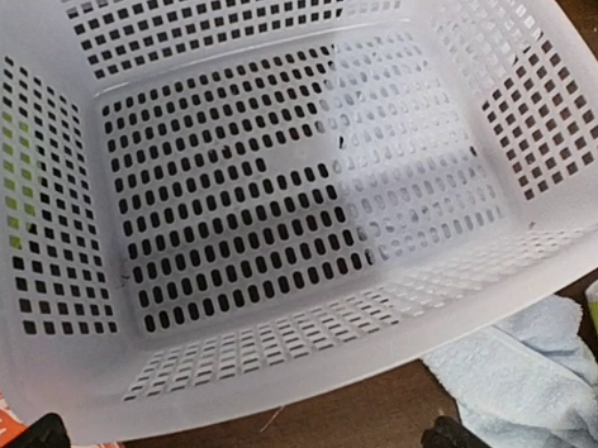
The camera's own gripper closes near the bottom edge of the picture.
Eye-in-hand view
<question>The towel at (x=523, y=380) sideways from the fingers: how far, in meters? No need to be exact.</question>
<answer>Right: 0.18 m.</answer>
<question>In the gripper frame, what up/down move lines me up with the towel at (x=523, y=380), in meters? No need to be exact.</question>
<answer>Down: 0.10 m.</answer>
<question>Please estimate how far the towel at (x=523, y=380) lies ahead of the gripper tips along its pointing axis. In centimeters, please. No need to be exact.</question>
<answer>10 cm.</answer>
